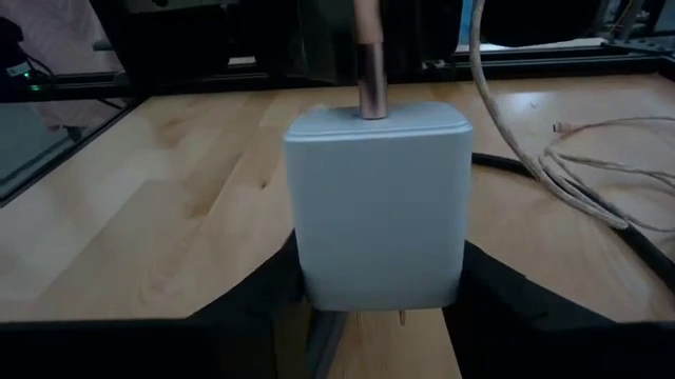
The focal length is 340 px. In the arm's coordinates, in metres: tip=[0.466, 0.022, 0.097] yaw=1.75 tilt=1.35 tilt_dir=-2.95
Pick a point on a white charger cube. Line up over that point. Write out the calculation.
White charger cube: at (381, 211)
Spot straight below the gripper: (374, 249)
Offset right in the picture ~ 0.000 m
Offset up in the picture ~ -0.023 m (measured parallel to the ground, though from here the point appears above the landing spot)
Picture right, in the arm's axes = (cos(yaw), sin(yaw)) = (cos(1.75), sin(1.75)) = (-0.178, 0.984)
Picture up, in the arm's axes = (-sin(yaw), cos(yaw)) = (-0.984, -0.178)
Move = offset right * picture right + offset up * picture up = 0.000 * (-0.178, 0.984) + (-0.023) * (-0.984, -0.178) = (0.023, 0.004) m
Goal = tip + move = (0.466, 0.022) + (0.023, 0.004) = (0.489, 0.026) m
Length of the move = sqrt(0.023**2 + 0.004**2) = 0.023 m
Lined up to begin with (within 0.02 m)? 0.023 >= 0.02, so no
